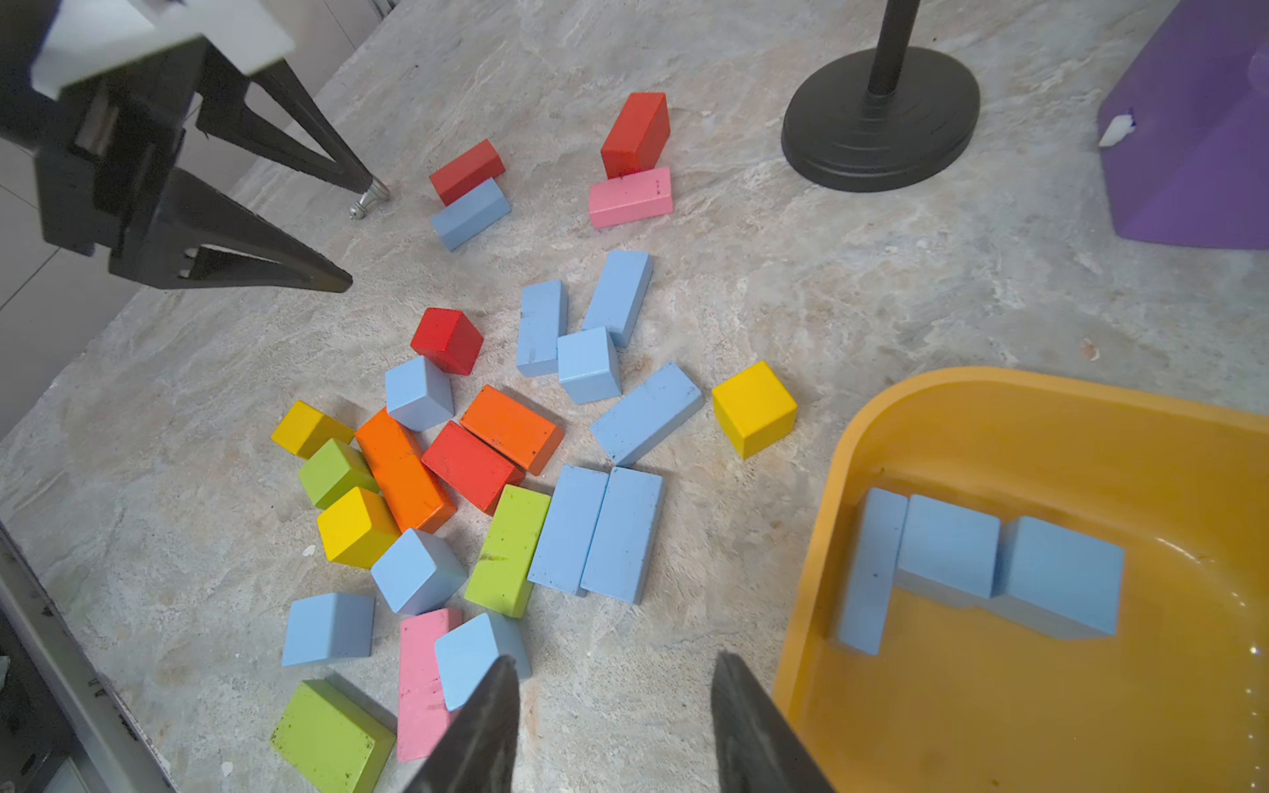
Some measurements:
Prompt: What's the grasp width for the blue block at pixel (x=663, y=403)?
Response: About 31mm.

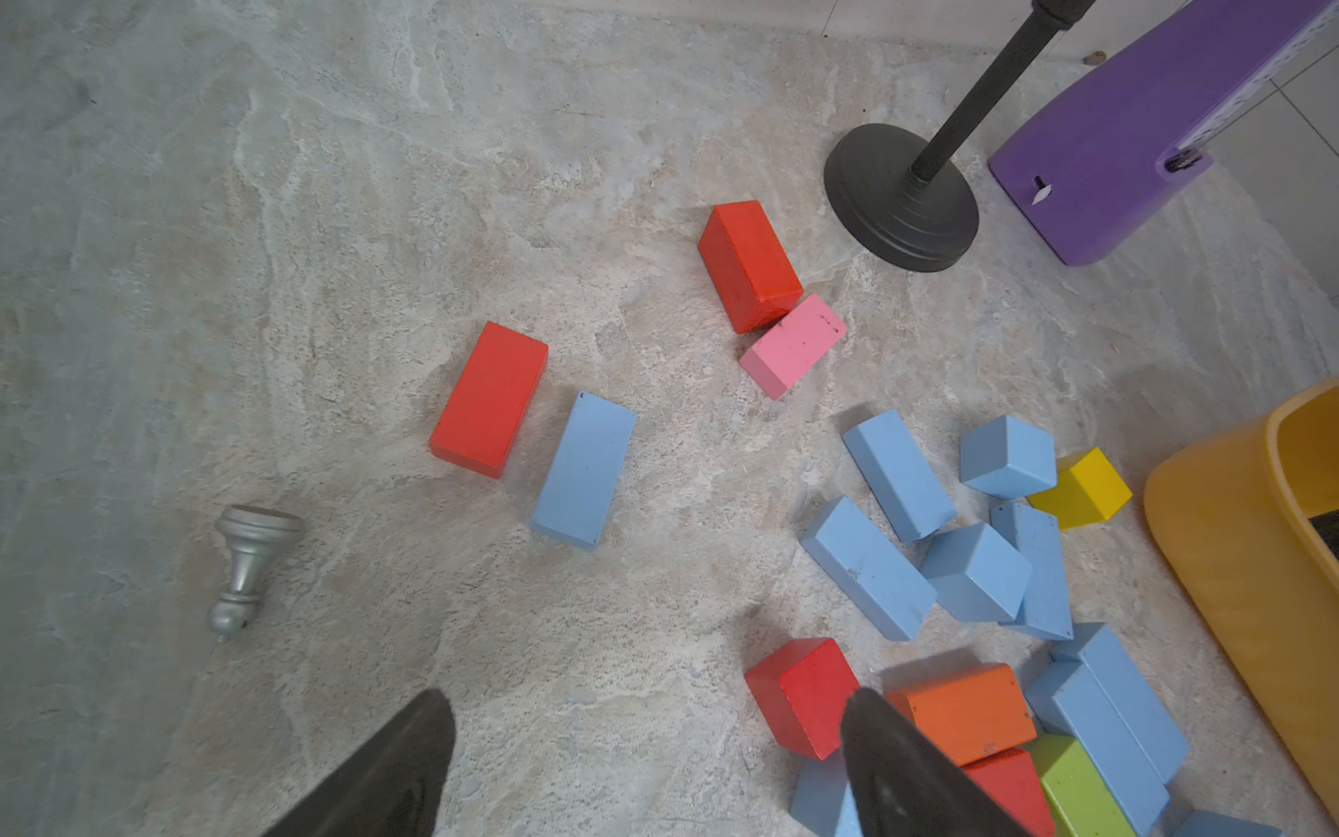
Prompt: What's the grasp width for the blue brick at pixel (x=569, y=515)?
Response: About 27mm.

